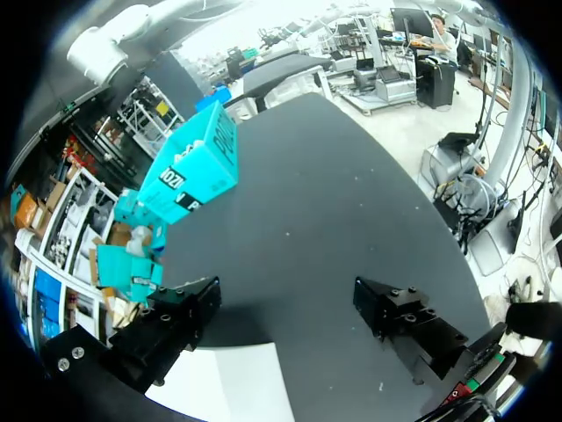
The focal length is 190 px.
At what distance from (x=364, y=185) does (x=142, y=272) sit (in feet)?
4.906

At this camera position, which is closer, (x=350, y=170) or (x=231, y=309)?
(x=231, y=309)

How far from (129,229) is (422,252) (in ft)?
8.123

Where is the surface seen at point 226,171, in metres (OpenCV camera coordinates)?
(-0.153, -0.114, 0.449)

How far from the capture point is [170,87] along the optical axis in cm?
115.5

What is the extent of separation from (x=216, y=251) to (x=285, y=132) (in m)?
0.409

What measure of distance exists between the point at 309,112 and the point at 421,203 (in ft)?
1.557

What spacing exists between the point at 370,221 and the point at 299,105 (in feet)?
1.830

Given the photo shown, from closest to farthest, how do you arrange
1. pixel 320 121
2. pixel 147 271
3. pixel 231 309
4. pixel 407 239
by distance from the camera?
pixel 407 239 < pixel 231 309 < pixel 320 121 < pixel 147 271

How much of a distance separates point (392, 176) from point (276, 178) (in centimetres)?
26.9

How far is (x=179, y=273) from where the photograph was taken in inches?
16.20

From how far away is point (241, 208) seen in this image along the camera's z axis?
0.437 m

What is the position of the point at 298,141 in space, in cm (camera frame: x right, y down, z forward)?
(3.2, -21.4, 49.7)

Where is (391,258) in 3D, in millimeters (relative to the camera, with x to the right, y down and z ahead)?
(164, 66, 254)

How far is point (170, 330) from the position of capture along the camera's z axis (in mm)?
52

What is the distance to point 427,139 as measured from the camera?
1.170 meters

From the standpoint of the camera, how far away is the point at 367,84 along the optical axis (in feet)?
5.590

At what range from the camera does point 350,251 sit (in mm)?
288

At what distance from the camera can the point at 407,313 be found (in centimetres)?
6.1

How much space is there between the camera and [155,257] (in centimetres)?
147.4

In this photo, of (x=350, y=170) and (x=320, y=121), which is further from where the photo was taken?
(x=320, y=121)

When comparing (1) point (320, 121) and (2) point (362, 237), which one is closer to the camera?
(2) point (362, 237)

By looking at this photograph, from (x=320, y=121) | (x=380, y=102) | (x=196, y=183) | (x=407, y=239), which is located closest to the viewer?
(x=407, y=239)
